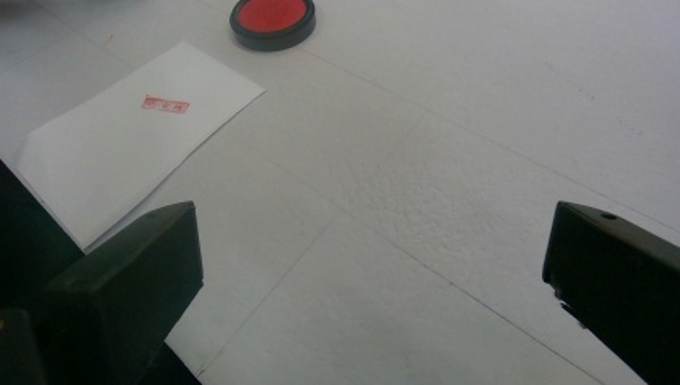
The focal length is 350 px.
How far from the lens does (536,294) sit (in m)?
0.166

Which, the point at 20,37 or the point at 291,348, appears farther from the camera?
the point at 20,37

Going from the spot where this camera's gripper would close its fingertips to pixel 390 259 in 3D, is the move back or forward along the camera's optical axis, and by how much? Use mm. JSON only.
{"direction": "forward", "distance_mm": 68}

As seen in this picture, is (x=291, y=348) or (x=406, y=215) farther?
(x=406, y=215)

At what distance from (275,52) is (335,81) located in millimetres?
60

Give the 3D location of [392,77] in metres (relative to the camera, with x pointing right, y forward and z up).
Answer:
(0.038, 0.248, 0.081)

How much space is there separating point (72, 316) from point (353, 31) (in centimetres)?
27.4

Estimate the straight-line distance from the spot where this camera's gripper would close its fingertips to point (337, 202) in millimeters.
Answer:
88

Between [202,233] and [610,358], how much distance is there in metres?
0.205

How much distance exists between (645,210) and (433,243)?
0.114 m

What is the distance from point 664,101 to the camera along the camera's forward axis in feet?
0.724

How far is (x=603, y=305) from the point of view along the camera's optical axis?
7.4 cm

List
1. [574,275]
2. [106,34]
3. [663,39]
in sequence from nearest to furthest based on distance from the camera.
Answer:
1. [574,275]
2. [663,39]
3. [106,34]

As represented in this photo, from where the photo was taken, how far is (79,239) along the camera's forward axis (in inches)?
7.73

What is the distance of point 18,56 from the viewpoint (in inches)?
11.33

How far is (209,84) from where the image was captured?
25.7cm

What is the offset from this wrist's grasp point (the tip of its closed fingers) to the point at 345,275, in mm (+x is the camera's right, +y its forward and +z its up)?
(-6, 66, -36)

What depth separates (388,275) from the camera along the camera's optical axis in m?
0.176

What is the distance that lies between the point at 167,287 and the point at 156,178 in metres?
0.165

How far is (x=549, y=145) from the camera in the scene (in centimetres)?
21.0

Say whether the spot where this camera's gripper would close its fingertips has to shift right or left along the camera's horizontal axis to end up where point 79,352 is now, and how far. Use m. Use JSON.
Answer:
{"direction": "left", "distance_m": 0.049}

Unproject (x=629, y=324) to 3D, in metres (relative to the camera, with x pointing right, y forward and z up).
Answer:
(0.057, 0.068, -0.026)

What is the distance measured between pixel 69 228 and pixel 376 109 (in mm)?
199

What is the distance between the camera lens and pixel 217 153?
224 mm

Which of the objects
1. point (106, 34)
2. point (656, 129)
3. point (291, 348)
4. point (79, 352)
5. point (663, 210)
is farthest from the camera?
point (106, 34)

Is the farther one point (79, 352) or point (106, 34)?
point (106, 34)

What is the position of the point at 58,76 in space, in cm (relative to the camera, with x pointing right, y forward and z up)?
(-22.1, 27.3, 9.1)
